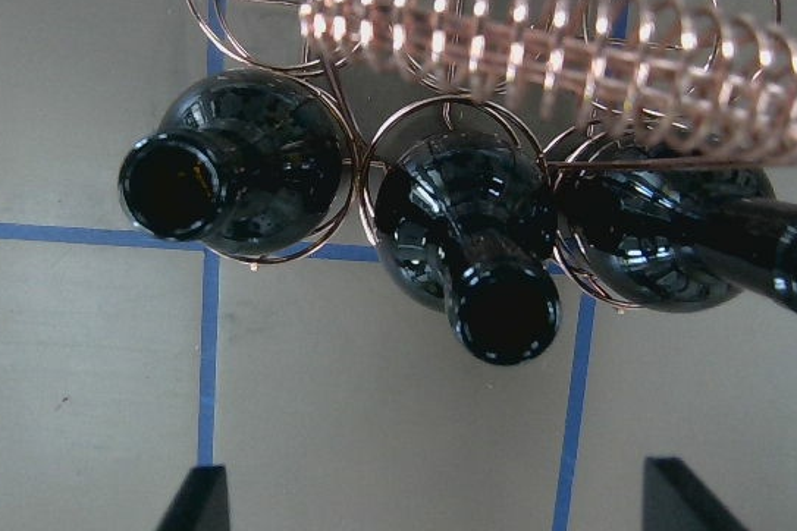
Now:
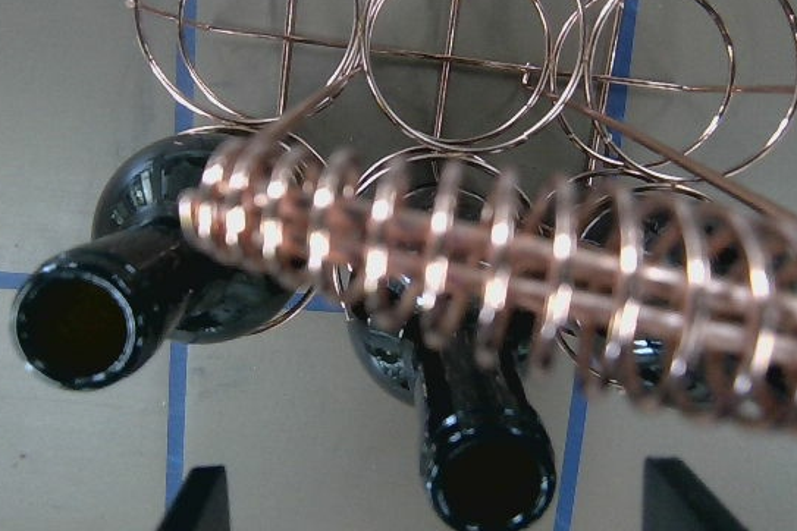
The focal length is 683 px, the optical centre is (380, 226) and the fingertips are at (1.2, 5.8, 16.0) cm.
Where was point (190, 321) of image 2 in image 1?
[236, 228]
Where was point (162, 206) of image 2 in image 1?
[215, 122]
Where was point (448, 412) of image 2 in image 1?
[467, 267]
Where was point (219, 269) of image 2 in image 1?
[267, 177]
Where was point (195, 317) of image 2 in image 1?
[241, 223]
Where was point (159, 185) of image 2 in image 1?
[209, 111]
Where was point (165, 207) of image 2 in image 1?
[218, 123]
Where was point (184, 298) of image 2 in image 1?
[237, 196]
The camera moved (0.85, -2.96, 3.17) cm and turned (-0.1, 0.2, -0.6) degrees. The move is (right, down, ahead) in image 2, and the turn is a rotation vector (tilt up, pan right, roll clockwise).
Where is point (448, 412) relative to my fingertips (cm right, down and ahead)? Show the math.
In image 1: (467, 267)
Lens distortion: small
Without the rotation = (467, 267) rotated by (0.1, -0.2, 0.6) degrees = (464, 267)
Disparity in y = 267 - 412 = -145 px
Pixels from centre = 267 - 226 = 41 px
Depth = (focal length * move down - pixels from centre * move ahead) / disparity = (683 * (-2.96) - 41 * 3.17) / (-145) = (-2021.68 - 129.97) / (-145) = -2151.65 / (-145) = 14.8 cm
Right of the camera = (x - centre x) * depth / focal length = (448 - 380) * 14.8 / 683 = 1.5 cm
Down from the camera = (y - centre y) * depth / focal length = (412 - 226) * 14.8 / 683 = 4.0 cm
From the fingertips = (right, down, depth) - fingertips = (1.5, 4.0, 14.8) - (1.2, 5.8, 16.0) = (0.3, -1.8, -1.2) cm
Is that point where the fingertips would close? no
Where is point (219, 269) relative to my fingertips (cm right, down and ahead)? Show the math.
In image 1: (267, 177)
Lens distortion: small
Without the rotation = (267, 177) rotated by (0.1, -0.2, 0.6) degrees = (265, 175)
Disparity in y = 175 - 269 = -94 px
Pixels from centre = 175 - 226 = -51 px
Depth = (focal length * move down - pixels from centre * move ahead) / disparity = (683 * (-2.96) - (-51) * 3.17) / (-94) = (-2021.68 - (-161.67)) / (-94) = -1860.01 / (-94) = 19.8 cm
Right of the camera = (x - centre x) * depth / focal length = (219 - 380) * 19.8 / 683 = -4.7 cm
Down from the camera = (y - centre y) * depth / focal length = (269 - 226) * 19.8 / 683 = 1.2 cm
From the fingertips = (right, down, depth) - fingertips = (-4.7, 1.2, 19.8) - (1.2, 5.8, 16.0) = (-5.9, -4.6, 3.8) cm
Is that point where the fingertips would close? no
